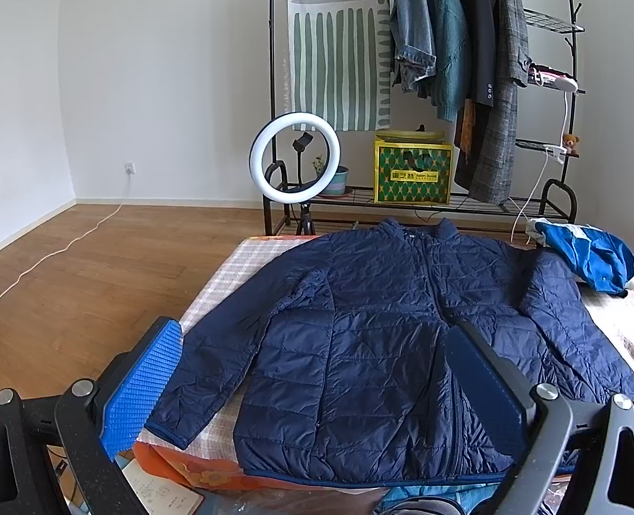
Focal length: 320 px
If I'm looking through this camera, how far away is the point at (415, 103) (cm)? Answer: I'd say 131.8 centimetres.
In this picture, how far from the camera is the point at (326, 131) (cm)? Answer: Around 77.9 centimetres.
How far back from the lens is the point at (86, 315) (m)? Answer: It's roughly 0.997 metres from the lens.
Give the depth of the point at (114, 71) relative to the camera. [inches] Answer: I'd estimate 63.1 inches.
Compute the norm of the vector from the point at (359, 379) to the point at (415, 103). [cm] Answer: approx 130.6 centimetres
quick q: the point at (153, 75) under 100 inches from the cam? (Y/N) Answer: Y
